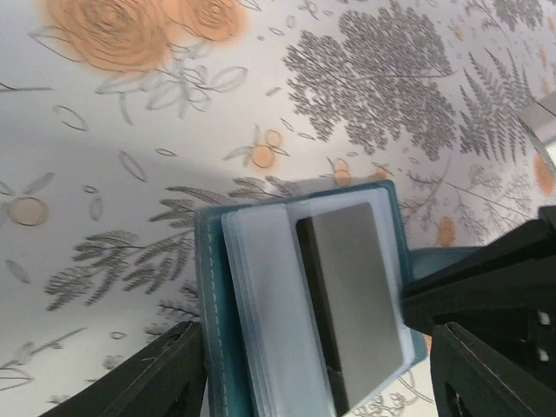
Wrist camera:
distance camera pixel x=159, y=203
146 millimeters
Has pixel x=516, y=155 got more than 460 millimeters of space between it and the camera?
No
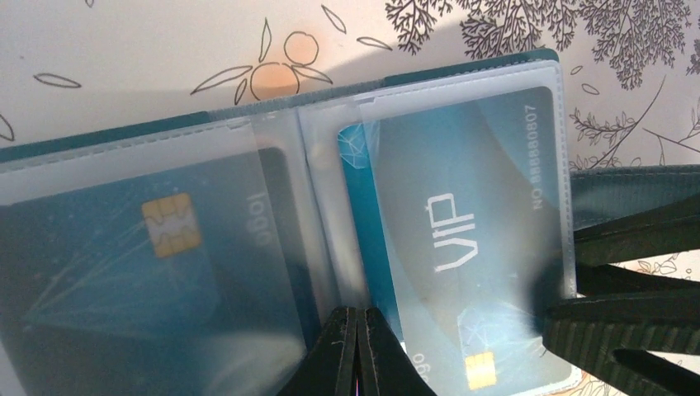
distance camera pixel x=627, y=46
127 millimeters
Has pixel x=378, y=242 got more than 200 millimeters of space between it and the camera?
No
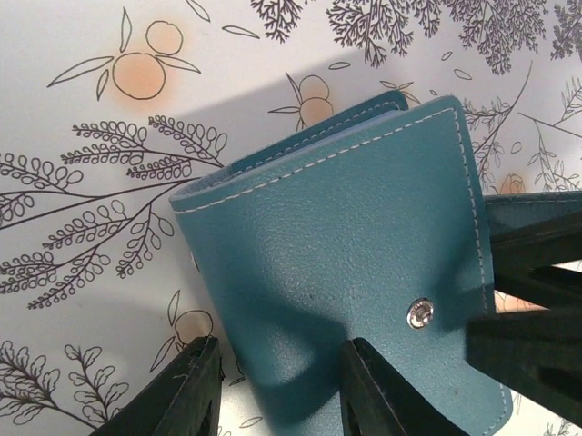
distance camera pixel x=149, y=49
88 millimeters
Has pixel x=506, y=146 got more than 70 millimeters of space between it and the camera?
Yes
